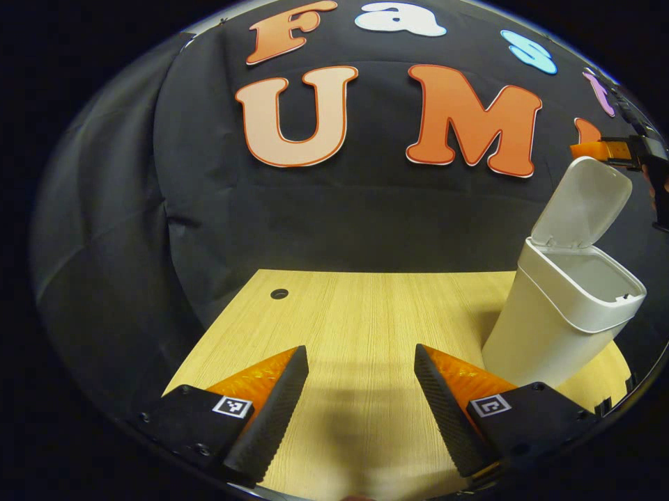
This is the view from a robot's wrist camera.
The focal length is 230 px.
Input: depth of pixel x=277, y=214 relative to the wooden table at x=345, y=314, how much more
Output: 8.6 cm
Input: How far back from the lens is pixel x=253, y=353?
Output: 40.5 cm
Input: Give me the range from the camera to pixel x=426, y=236.
Output: 56.1 cm
Input: Is pixel x=318, y=319 at less than 80 cm from the camera?
Output: yes
Input: What distance separates pixel x=542, y=265 from the camera?
Output: 19.7 cm
Input: Tell me the distance between the camera and pixel x=546, y=303.
Output: 17.8 cm
